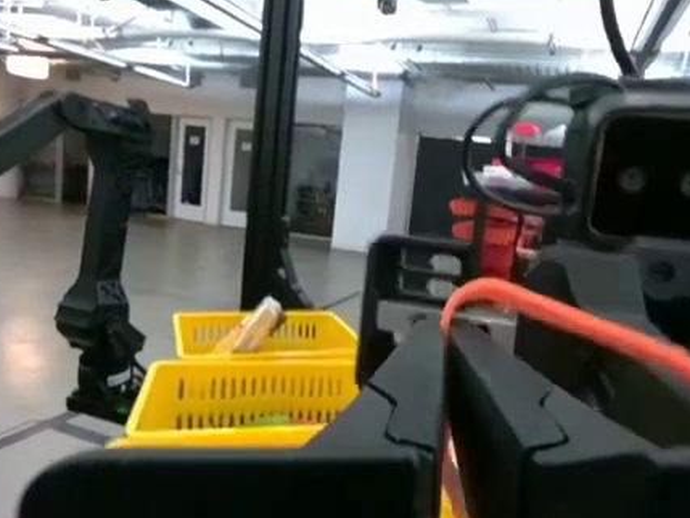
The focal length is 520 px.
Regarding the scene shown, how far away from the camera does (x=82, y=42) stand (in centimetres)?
521.3

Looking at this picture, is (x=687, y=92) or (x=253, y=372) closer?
(x=687, y=92)

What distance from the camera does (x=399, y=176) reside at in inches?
203.42

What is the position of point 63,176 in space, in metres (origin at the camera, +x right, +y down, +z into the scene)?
(-3.012, -0.896, 5.813)

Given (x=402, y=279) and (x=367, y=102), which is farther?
(x=367, y=102)

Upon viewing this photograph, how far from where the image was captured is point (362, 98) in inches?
204.64

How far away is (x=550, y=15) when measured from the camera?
373.4 centimetres

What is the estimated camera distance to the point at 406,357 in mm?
83

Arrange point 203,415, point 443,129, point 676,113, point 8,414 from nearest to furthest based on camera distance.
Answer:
point 676,113 → point 203,415 → point 8,414 → point 443,129

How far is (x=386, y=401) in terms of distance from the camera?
0.226 feet

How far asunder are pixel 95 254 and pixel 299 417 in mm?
423

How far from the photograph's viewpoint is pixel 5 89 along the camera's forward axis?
5258 millimetres

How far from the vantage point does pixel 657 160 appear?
0.508 feet

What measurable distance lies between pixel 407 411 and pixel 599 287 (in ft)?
0.30

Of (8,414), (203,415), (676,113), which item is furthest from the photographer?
(8,414)

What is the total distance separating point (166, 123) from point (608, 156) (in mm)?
5731

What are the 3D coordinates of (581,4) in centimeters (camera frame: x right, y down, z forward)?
(169.1, -182.5, 352.3)

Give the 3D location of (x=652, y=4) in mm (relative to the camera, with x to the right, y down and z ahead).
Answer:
(1973, -1640, 3119)

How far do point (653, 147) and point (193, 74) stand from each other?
5641 mm

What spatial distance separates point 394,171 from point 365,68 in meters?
1.04

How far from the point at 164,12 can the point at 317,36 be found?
1.41 m

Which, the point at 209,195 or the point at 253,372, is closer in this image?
the point at 253,372

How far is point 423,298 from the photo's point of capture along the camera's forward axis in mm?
175
